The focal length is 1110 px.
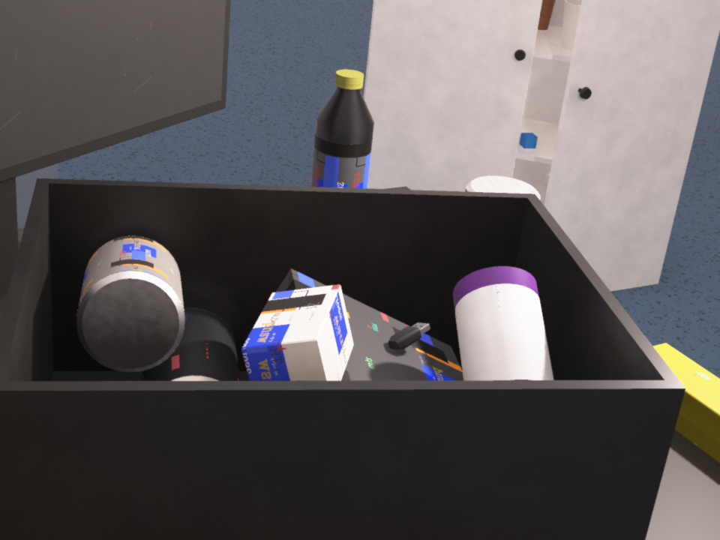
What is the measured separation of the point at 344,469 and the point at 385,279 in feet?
0.992

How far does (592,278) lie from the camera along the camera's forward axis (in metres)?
0.786

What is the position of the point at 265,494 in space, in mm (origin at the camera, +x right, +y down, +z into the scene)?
(-55, 131, 646)

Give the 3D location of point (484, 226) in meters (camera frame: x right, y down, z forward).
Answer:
(0.104, -0.036, 0.921)

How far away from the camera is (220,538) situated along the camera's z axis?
655 mm

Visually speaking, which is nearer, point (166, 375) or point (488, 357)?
point (488, 357)

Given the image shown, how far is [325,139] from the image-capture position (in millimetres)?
1196

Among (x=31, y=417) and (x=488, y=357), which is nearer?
(x=31, y=417)

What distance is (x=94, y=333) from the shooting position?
76.6 centimetres

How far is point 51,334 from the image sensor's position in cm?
89.0

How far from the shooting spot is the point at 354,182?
121.5 cm

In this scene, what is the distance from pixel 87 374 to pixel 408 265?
0.919 ft

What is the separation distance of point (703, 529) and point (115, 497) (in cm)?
43.8

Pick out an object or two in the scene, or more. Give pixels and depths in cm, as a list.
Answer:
- can (131, 304): 76.5 cm
- plug (408, 336): 81.8 cm

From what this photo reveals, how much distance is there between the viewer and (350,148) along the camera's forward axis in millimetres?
1194

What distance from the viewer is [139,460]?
621 mm

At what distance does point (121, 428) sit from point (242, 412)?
66 millimetres

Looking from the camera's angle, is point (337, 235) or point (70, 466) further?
point (337, 235)
